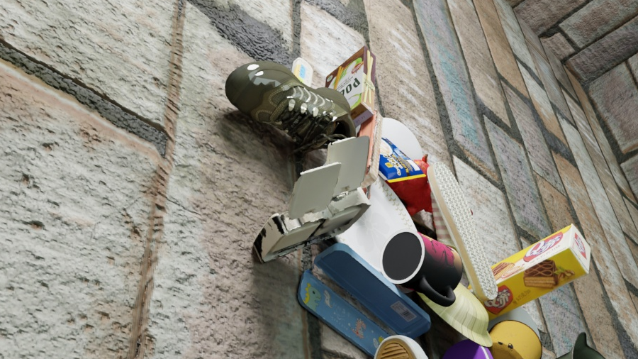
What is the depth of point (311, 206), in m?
0.79
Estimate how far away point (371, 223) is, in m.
1.01
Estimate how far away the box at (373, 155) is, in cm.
106.1
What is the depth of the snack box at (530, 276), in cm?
120.4
